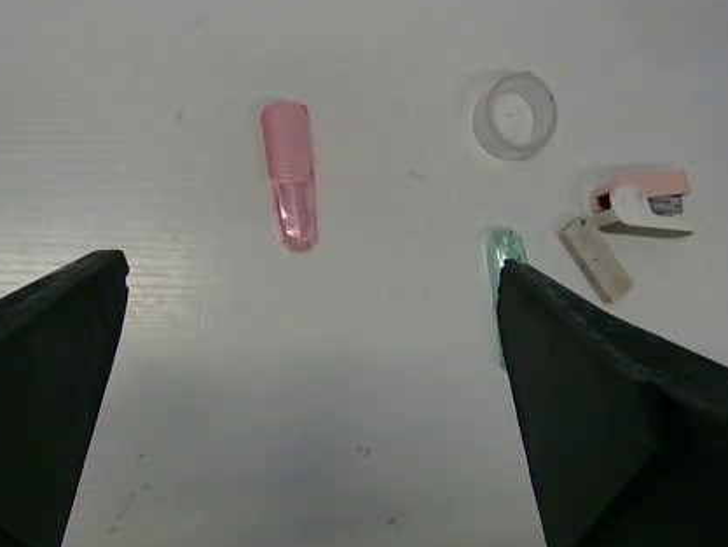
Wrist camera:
The along-axis distance from the fingertips to the short pink stub at [287, 128] works out to 0.194 meters.
The along-axis distance from the fingertips to the pink mini stapler at [643, 205] works out to 0.180 meters.
To line the gripper up with the pink mini stapler at [643, 205], it needs to move 0.193 meters to the right.
